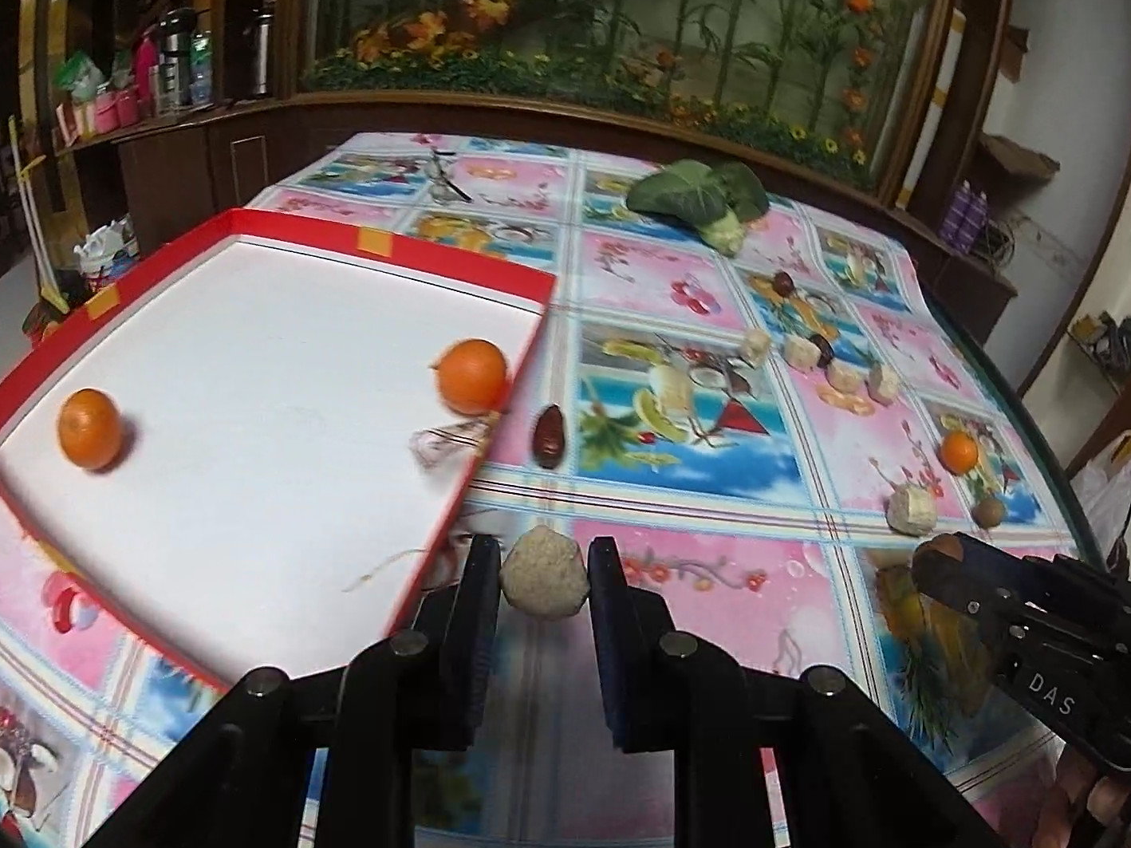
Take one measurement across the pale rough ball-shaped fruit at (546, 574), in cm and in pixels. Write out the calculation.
Actual size ≈ 2.1 cm
Edges: (527, 613), (567, 536)
Size in the image = √((567 - 527)² + (613 - 536)²) = 87 px
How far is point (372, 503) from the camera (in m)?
0.174
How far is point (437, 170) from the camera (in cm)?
45.8
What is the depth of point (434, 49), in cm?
95.9
